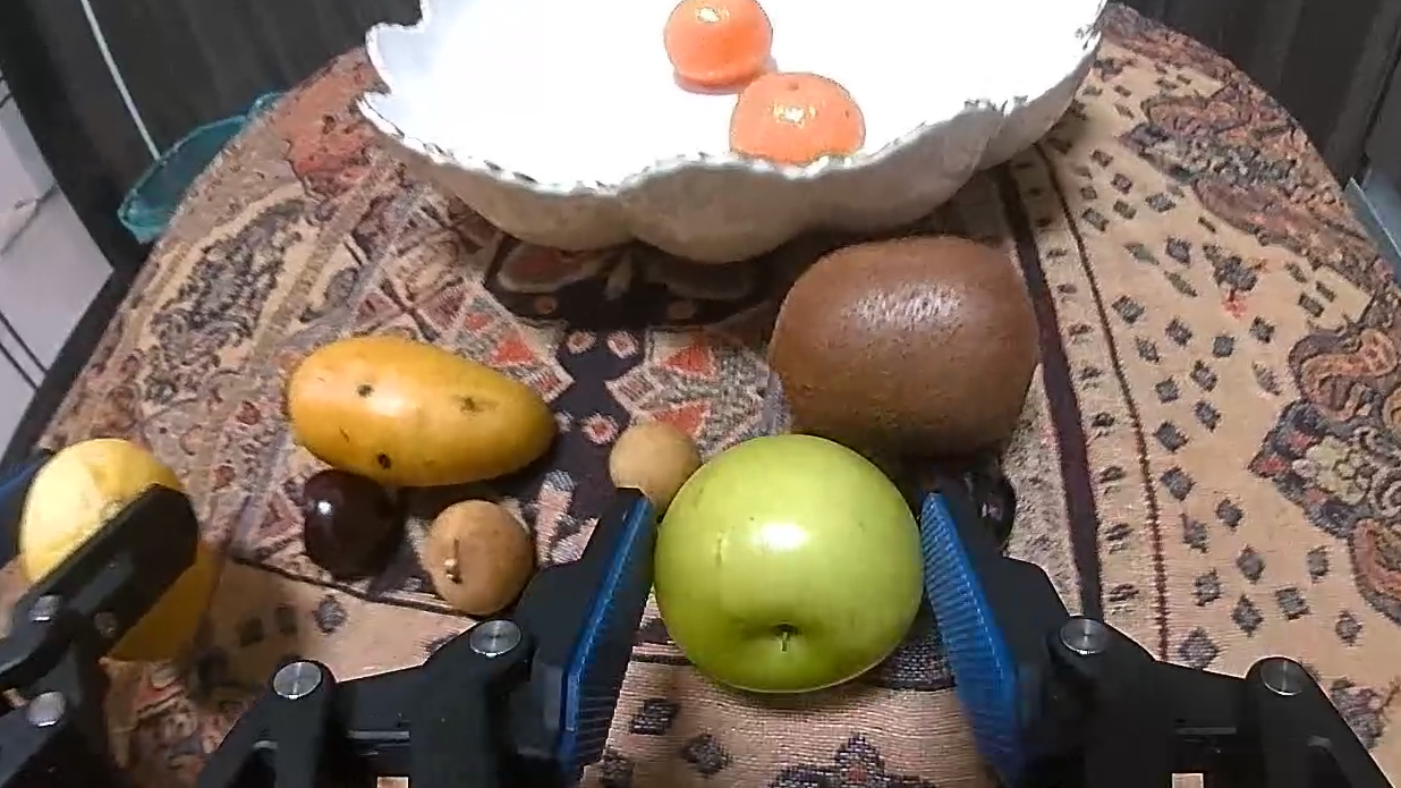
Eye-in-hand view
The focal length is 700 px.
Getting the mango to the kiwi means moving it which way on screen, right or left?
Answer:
right
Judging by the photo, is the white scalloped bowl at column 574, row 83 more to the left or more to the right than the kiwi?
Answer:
left
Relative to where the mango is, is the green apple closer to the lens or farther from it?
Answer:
closer
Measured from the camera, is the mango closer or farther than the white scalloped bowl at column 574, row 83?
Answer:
closer
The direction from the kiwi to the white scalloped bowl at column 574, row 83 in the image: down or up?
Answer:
up
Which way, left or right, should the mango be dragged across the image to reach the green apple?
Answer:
right
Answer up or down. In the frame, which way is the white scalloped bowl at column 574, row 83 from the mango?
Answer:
up
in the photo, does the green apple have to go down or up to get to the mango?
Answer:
up
